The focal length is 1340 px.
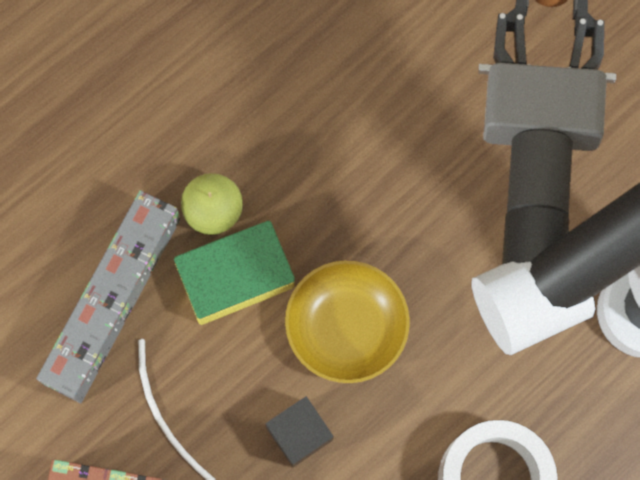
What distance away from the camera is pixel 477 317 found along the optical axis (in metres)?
1.34

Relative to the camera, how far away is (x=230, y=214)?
4.307 ft

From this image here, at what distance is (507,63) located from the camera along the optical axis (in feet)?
3.77

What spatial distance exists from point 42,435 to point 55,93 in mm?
352

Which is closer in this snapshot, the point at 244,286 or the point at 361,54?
the point at 244,286

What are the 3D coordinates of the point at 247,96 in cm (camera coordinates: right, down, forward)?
(-7.5, -14.9, 139.0)

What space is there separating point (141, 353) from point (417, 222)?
12.10 inches

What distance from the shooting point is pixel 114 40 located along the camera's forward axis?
4.596 ft

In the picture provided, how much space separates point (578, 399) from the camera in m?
1.32

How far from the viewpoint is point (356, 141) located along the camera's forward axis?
138.1cm

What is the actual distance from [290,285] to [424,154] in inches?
7.85

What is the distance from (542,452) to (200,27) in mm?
560

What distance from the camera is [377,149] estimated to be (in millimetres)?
1379

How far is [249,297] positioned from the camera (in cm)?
130.4

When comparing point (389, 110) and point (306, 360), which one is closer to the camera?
point (306, 360)

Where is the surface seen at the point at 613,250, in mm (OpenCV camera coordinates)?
(227, 8, 1037)

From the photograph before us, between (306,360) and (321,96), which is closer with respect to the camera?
(306,360)
